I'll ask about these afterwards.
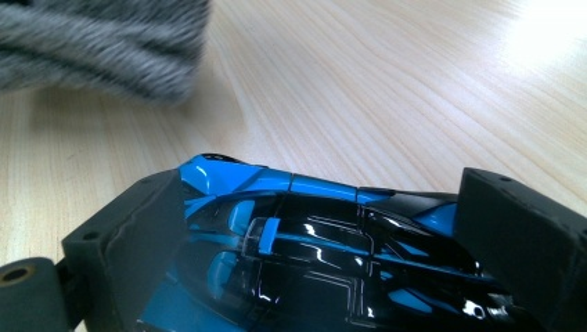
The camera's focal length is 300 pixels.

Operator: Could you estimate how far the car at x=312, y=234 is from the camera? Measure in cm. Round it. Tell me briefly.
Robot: Maybe 9cm.
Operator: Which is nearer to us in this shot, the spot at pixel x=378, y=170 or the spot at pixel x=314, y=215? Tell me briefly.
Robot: The spot at pixel x=314, y=215 is nearer.
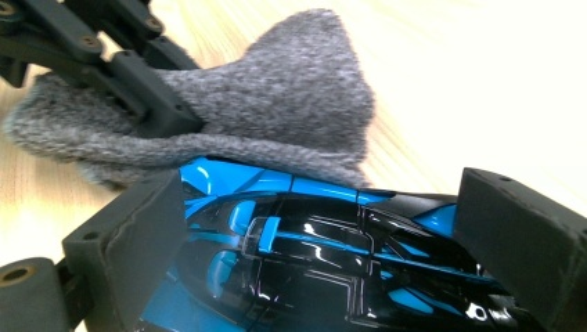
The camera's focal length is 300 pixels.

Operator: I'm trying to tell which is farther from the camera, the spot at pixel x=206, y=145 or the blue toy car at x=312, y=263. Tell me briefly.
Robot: The spot at pixel x=206, y=145 is further away.
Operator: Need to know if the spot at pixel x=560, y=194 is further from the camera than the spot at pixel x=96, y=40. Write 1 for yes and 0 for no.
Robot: 1
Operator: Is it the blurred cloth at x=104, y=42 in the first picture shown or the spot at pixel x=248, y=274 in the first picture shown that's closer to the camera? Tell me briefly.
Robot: The spot at pixel x=248, y=274 in the first picture shown is closer to the camera.
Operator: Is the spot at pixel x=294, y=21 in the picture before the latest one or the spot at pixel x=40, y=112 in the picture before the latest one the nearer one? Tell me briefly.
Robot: Going with the spot at pixel x=40, y=112 in the picture before the latest one.
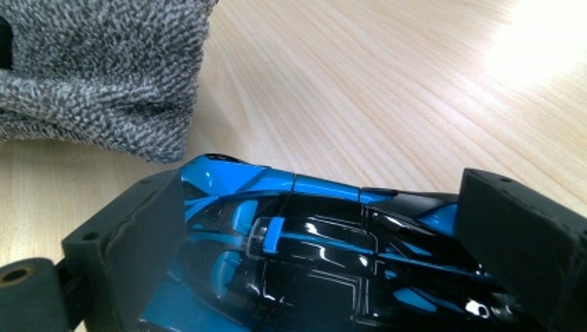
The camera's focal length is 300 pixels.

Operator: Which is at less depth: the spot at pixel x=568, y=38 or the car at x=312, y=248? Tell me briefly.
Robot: The car at x=312, y=248 is nearer.
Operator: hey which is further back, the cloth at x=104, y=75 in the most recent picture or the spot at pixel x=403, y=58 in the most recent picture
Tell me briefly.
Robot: The spot at pixel x=403, y=58 in the most recent picture, by depth.
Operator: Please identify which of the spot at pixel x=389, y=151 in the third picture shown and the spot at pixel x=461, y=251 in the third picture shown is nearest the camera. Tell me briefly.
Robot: Pretty sure it's the spot at pixel x=461, y=251 in the third picture shown.
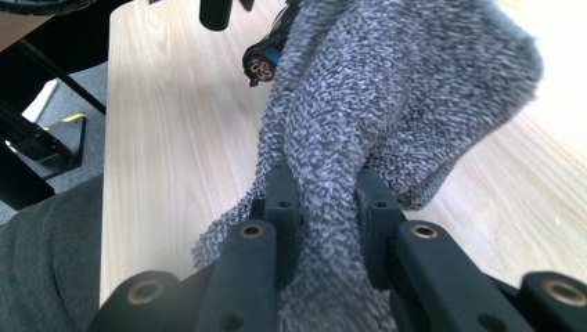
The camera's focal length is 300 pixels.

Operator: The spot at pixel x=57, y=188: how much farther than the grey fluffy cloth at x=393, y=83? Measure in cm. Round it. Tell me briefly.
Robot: 110cm more distance.
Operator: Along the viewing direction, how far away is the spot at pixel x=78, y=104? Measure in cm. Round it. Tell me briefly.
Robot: It's about 148cm away.
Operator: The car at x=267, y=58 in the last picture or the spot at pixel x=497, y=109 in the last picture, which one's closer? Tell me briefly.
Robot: The spot at pixel x=497, y=109 in the last picture sits closer.
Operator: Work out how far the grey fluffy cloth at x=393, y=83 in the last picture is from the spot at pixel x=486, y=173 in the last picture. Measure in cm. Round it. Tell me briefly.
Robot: Just about 14cm.
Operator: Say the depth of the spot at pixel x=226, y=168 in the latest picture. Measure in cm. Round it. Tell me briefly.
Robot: I'd estimate 24cm.
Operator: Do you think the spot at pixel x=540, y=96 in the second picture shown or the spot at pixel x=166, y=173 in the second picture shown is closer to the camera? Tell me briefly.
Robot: the spot at pixel x=166, y=173 in the second picture shown
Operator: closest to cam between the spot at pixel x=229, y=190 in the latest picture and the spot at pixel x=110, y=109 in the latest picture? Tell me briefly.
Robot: Going with the spot at pixel x=229, y=190 in the latest picture.
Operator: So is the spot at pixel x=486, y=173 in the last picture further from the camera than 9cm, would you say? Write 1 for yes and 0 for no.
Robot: 1
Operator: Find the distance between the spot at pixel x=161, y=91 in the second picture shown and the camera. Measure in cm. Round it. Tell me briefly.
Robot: Approximately 11cm.
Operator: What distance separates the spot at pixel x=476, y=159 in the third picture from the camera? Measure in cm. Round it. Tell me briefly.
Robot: Estimated at 15cm.
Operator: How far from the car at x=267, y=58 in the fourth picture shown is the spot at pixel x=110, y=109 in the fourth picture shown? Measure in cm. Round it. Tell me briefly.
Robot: approx 21cm
